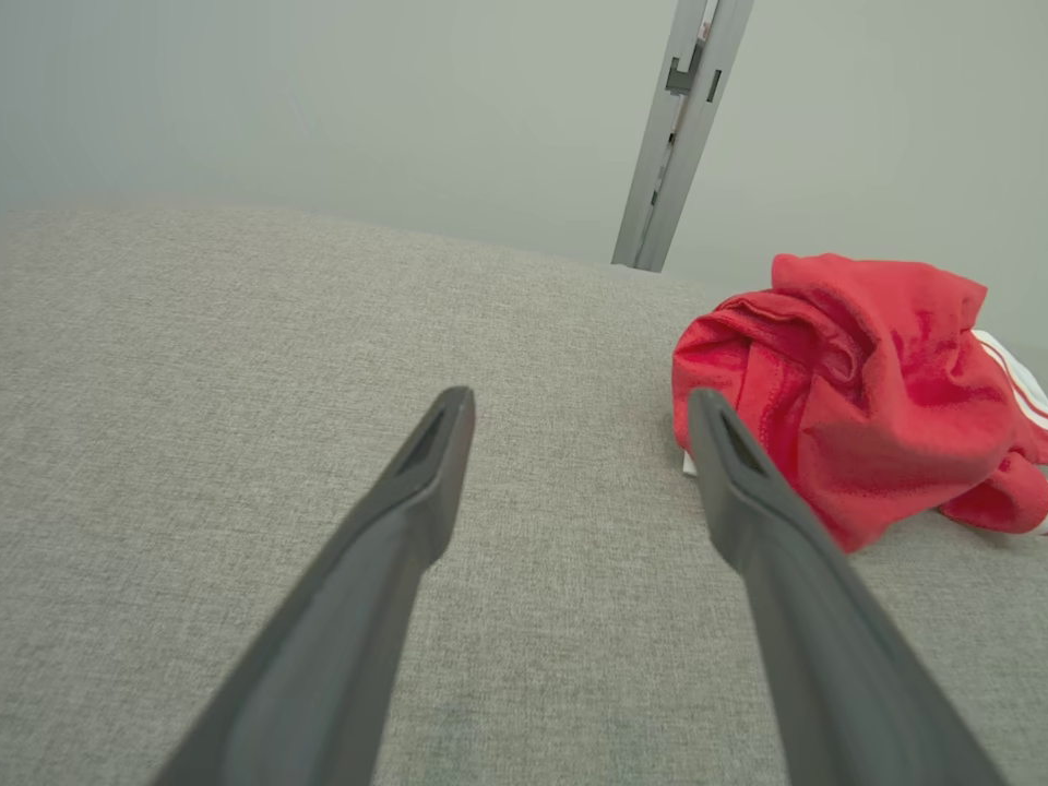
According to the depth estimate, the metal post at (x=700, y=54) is 60.0 cm from the camera.
